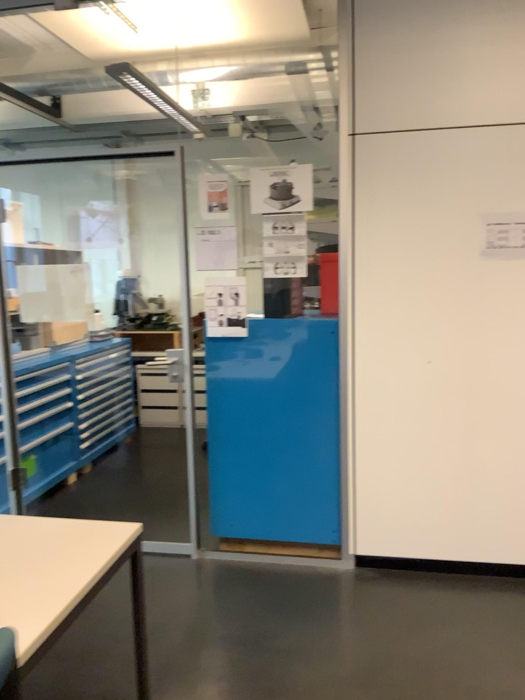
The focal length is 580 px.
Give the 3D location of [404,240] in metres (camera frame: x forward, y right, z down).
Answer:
(2.69, 0.65, -0.50)

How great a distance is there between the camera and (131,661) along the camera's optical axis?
7.34ft

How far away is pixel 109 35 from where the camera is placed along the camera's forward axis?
4.16m

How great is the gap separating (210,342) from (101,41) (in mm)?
2700

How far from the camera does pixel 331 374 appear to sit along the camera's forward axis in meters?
2.87

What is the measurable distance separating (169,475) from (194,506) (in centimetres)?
110

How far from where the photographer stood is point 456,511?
2814 millimetres

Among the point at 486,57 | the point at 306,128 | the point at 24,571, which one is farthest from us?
the point at 306,128

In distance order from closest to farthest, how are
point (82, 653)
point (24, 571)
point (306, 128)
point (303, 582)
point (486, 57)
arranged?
point (24, 571), point (82, 653), point (486, 57), point (303, 582), point (306, 128)

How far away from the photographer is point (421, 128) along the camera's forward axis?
261cm

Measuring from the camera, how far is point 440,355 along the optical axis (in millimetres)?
2734

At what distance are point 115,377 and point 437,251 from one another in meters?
3.19

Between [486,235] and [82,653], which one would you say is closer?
[82,653]

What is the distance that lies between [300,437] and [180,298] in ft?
3.03

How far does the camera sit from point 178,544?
317cm

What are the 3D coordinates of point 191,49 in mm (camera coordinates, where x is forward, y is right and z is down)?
(4426, -547, -2264)

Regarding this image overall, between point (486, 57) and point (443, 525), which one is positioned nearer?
point (486, 57)

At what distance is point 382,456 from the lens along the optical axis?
2.85m

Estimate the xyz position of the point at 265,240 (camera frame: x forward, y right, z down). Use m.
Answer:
(2.80, 0.01, -0.51)

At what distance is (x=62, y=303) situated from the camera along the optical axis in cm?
308

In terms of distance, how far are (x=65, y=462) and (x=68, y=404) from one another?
1.35 ft

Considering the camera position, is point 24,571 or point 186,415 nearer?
point 24,571

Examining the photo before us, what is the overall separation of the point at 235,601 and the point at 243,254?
1617 mm
